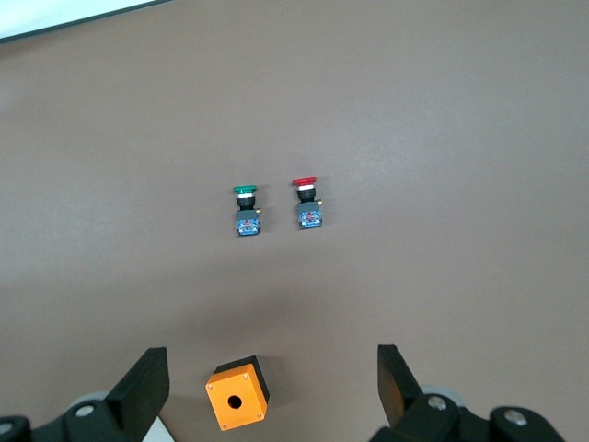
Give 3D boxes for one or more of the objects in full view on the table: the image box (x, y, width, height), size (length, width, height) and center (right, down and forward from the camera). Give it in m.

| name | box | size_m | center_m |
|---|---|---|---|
| orange box | [205, 356, 65, 75] | [0.086, 0.083, 0.064] | [-0.085, 0.271, 0.574] |

